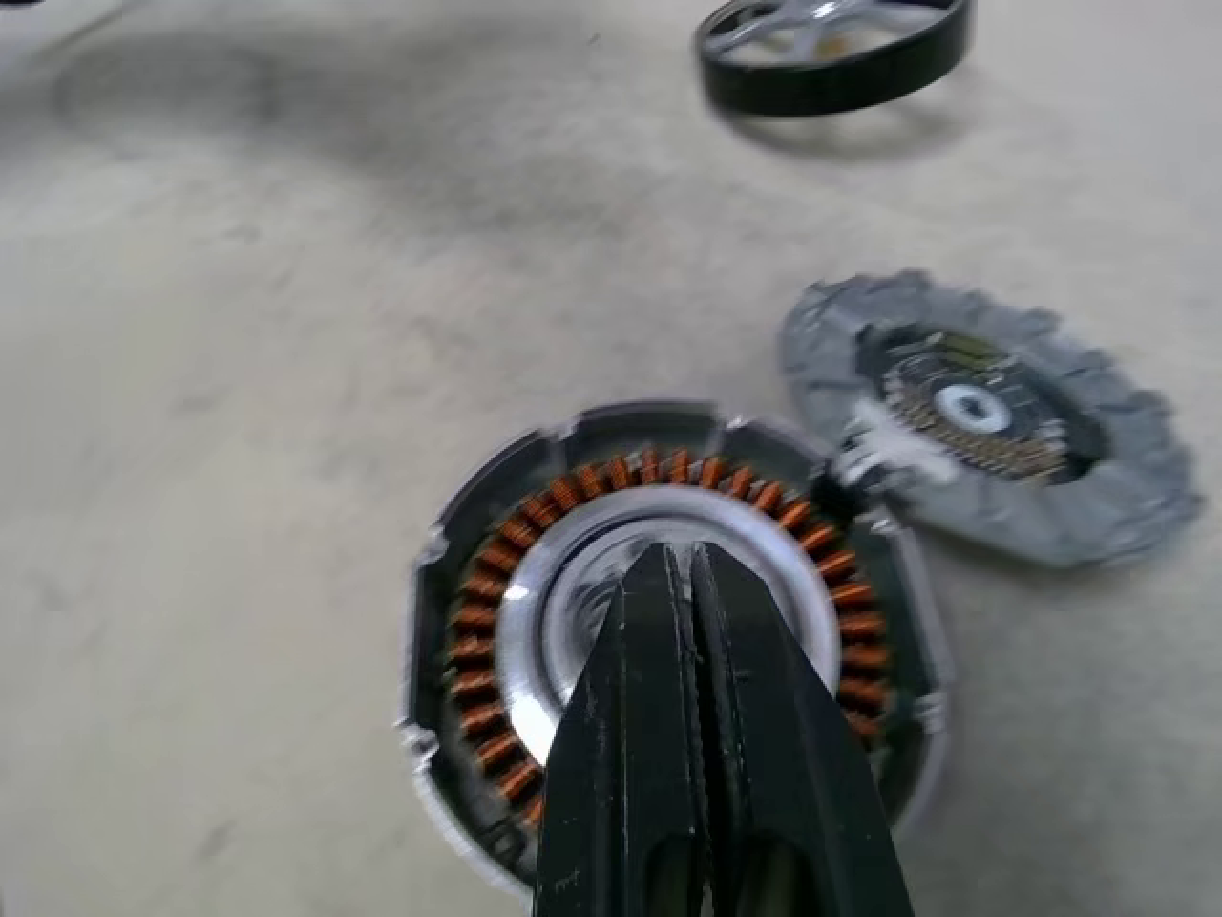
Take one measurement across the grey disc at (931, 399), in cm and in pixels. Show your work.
Physical size ≈ 8.4 cm
Edge pixels: (781, 349), (1192, 488)
Size in the image = sqrt((1192 - 781)^2 + (488 - 349)^2) = 434 px
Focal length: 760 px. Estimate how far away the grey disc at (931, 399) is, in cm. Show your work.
Distance = focal length * physical size / size in the image = 760 * 8.4 / 434 = 14.7 cm
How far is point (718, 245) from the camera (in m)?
0.207
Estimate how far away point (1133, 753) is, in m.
0.129
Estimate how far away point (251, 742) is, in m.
0.133
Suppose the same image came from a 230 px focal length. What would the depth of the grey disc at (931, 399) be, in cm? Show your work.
Distance = focal length * physical size / size in the image = 230 * 8.4 / 434 = 4.5 cm
